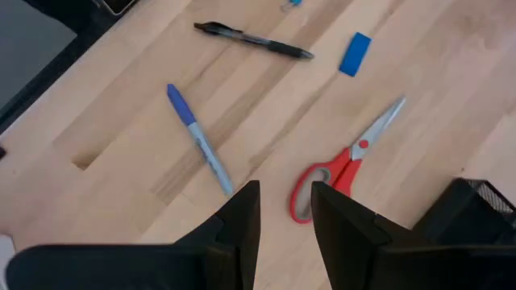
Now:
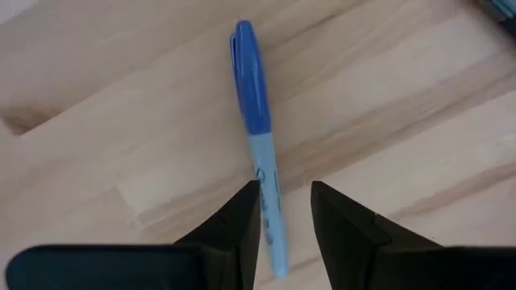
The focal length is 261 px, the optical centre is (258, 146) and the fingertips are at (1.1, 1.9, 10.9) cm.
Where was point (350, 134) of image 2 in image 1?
[234, 111]
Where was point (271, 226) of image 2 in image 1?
[213, 163]
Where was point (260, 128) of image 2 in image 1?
[190, 119]
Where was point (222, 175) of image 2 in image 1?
[183, 151]
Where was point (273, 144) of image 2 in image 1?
[200, 127]
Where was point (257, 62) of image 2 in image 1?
[181, 98]
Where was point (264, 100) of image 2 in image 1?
[189, 110]
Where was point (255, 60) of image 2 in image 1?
[180, 98]
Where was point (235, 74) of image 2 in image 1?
[173, 104]
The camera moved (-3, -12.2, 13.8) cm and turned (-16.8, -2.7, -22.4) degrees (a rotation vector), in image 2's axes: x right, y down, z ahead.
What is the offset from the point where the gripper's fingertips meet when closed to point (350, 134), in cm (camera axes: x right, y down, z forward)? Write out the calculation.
In image 1: (234, 111)
Lens distortion: small
Without the rotation = (234, 111) rotated by (16.8, 2.7, 22.4) degrees = (277, 25)
Shift in y = 25 - 134 = -109 px
Pixels from centre = 25 - 146 = -121 px
Depth = (focal length * move down - pixels from centre * move ahead) / shift = (261 * (-12.2) - (-121) * 13.8) / (-109) = (-3184.2 - (-1669.8)) / (-109) = -1514.4 / (-109) = 13.9 cm
Right of the camera = (x - centre x) * depth / focal length = (350 - 258) * 13.9 / 261 = 4.9 cm
Down from the camera = (y - centre y) * depth / focal length = (134 - 146) * 13.9 / 261 = -0.6 cm
Offset = (right, down, depth) - fingertips = (4.9, -0.6, 13.9) - (1.1, 1.9, 10.9) = (3.8, -2.5, 3.0) cm
Is that point where the fingertips would close? no
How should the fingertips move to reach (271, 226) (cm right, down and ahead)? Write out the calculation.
In image 1: (213, 163)
Lens distortion: small
Without the rotation = (213, 163) rotated by (16.8, 2.7, 22.4) degrees = (236, 71)
Shift in y = 71 - 226 = -155 px
Pixels from centre = 71 - 146 = -75 px
Depth = (focal length * move down - pixels from centre * move ahead) / shift = (261 * (-12.2) - (-75) * 13.8) / (-155) = (-3184.2 - (-1035)) / (-155) = -2149.2 / (-155) = 13.9 cm
Right of the camera = (x - centre x) * depth / focal length = (271 - 258) * 13.9 / 261 = 0.7 cm
Down from the camera = (y - centre y) * depth / focal length = (226 - 146) * 13.9 / 261 = 4.3 cm
Offset = (right, down, depth) - fingertips = (0.7, 4.3, 13.9) - (1.1, 1.9, 10.9) = (-0.4, 2.4, 3.0) cm
Is that point where the fingertips would close? no
